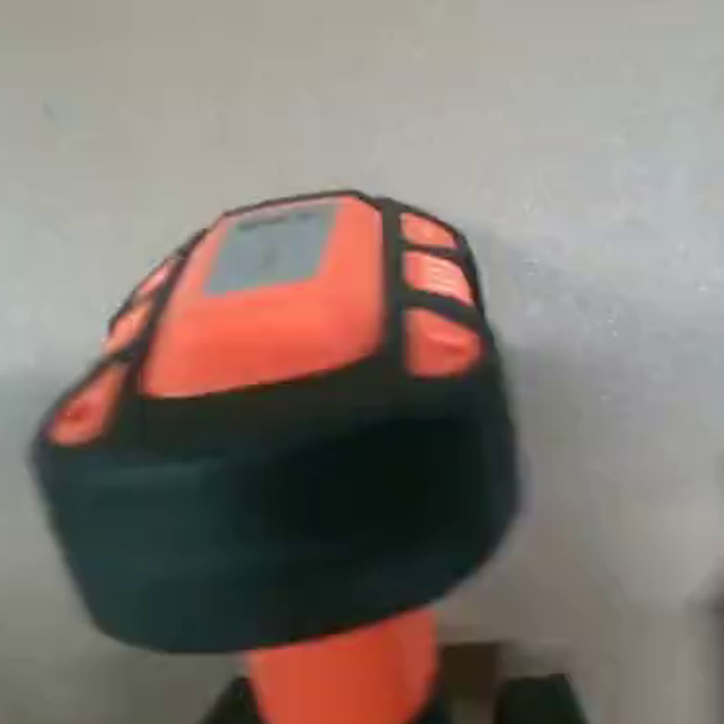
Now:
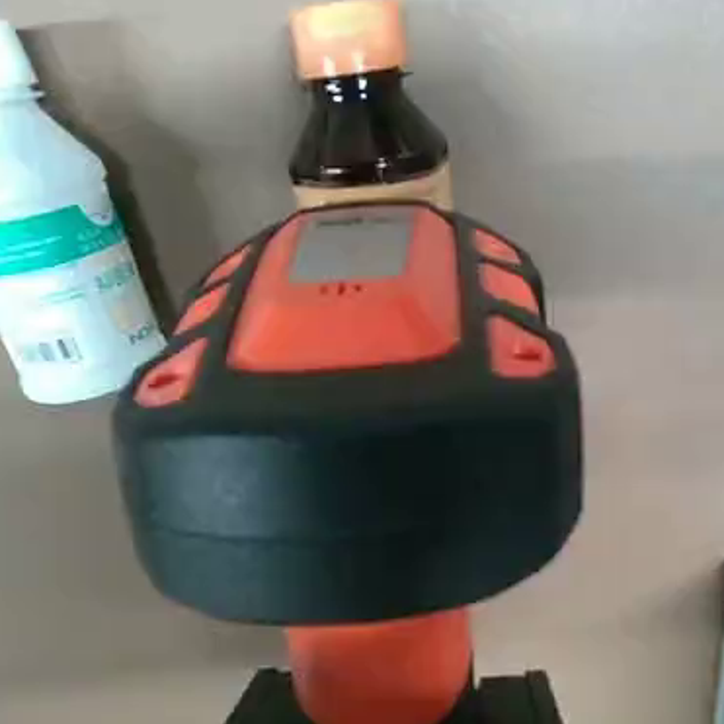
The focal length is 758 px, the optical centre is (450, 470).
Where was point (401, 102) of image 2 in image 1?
out of view
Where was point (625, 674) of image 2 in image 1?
out of view
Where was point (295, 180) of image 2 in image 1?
out of view
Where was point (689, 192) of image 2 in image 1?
out of view
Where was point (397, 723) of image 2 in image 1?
moved
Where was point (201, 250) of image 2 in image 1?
out of view
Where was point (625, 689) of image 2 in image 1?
out of view
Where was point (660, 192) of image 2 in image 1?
out of view
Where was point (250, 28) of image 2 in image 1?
out of view
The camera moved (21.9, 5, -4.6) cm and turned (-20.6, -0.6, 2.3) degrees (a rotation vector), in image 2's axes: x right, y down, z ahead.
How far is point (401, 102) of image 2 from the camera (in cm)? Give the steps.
Match in image 1: out of view, so can't triangulate
Estimated depth ≈ 19.5 cm
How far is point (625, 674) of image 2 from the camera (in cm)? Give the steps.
Match in image 1: out of view, so can't triangulate
Estimated depth ≈ 34.2 cm
